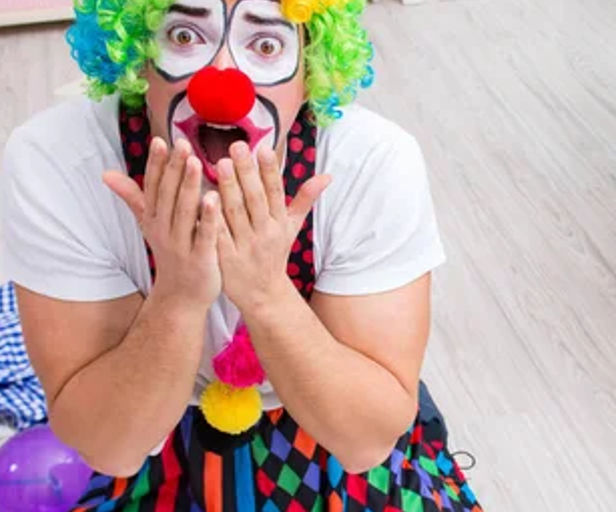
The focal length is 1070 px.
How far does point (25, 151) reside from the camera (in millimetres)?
1131

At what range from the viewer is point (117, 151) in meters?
1.14

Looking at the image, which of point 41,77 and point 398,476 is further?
point 41,77

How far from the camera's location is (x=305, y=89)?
110cm

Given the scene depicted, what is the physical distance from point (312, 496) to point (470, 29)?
7.46 feet

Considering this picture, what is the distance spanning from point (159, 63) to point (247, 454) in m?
0.51

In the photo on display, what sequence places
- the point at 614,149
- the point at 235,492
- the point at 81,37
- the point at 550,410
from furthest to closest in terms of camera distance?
the point at 614,149 > the point at 550,410 > the point at 235,492 > the point at 81,37

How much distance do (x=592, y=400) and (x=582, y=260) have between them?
435 millimetres

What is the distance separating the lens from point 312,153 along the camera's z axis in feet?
3.75

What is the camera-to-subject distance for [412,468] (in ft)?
4.48

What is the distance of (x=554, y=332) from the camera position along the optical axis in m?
1.99

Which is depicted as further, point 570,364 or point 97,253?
point 570,364

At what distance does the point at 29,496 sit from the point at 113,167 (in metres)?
0.60

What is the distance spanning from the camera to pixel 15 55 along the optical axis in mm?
3280

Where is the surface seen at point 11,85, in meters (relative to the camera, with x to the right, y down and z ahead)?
(-0.85, -0.49, 3.09)

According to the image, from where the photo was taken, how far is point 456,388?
1.87 m

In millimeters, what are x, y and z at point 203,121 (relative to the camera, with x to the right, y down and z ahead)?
(-97, -124, 1002)

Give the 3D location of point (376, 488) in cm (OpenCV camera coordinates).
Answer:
(8, 29, 131)

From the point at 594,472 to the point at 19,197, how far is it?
1021 millimetres

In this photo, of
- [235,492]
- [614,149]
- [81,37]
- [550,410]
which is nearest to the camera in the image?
[81,37]

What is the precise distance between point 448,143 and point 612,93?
0.51 meters

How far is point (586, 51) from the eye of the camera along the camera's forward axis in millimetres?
3098

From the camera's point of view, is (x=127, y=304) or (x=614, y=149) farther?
(x=614, y=149)
